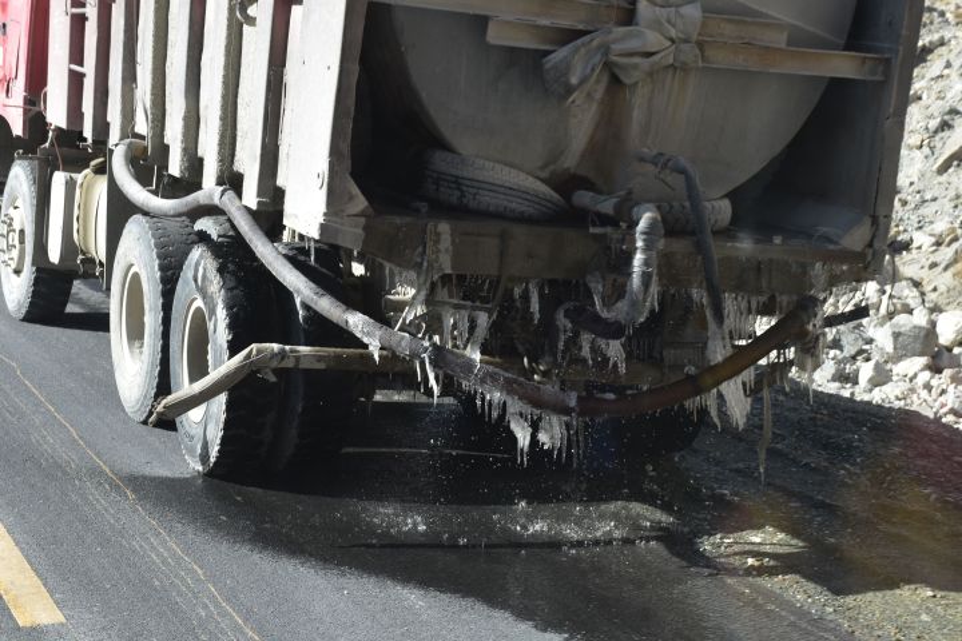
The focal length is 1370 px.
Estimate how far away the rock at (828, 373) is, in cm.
883.6
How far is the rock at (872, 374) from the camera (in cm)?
865.6
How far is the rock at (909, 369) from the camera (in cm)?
871.9
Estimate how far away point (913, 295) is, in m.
9.633
